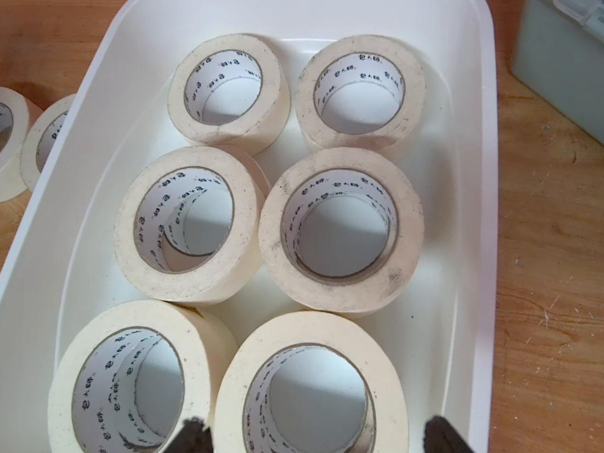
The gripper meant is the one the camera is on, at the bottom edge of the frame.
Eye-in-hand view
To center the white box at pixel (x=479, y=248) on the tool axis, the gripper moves 10 cm to the right and 2 cm down.
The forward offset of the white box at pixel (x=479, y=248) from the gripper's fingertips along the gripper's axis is 13 cm.
